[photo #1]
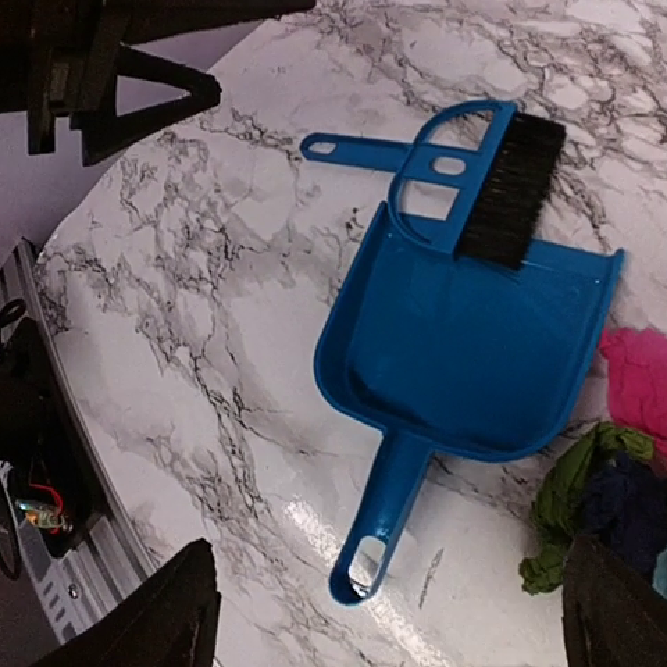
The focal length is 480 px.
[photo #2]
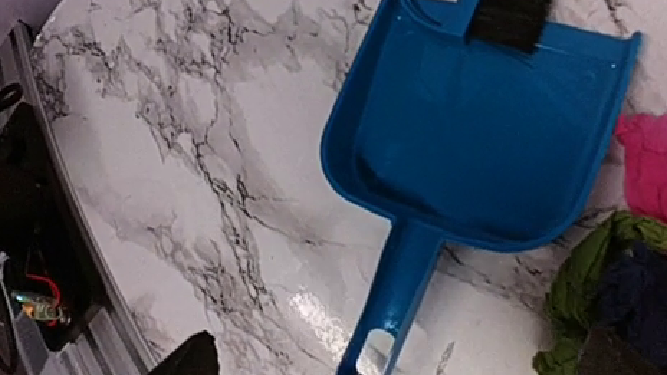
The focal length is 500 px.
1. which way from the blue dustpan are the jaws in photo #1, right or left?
left
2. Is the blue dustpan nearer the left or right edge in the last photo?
right
